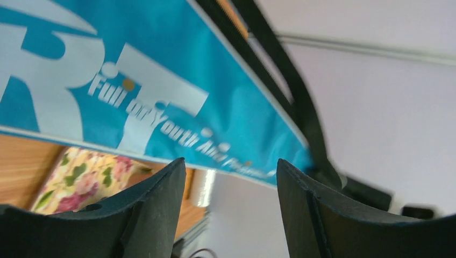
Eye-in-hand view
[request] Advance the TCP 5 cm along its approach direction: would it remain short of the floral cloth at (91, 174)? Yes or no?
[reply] yes
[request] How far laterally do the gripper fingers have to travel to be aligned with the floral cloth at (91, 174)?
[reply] 21.7 cm left
